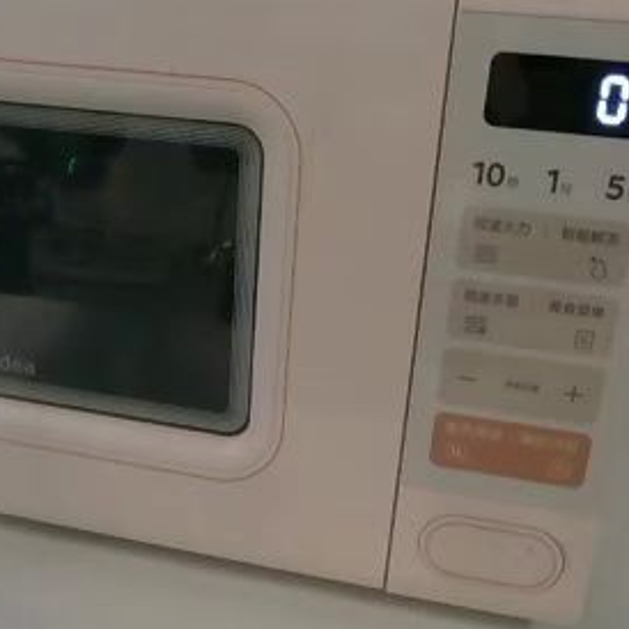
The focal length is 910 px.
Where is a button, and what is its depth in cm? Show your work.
Position in the image: (497, 552)
Opposite edges: (420, 542), (563, 563)
Span in pixels = √((563 − 420)² + (563 − 542)²) = 145 px
Actual span ≈ 5.7 cm
Depth = focal length × actual span / span in pixels = 910 × 5.7 / 145 = 35.8 cm
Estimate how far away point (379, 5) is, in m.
0.298
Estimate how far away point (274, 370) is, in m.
0.358
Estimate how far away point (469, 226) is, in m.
0.318
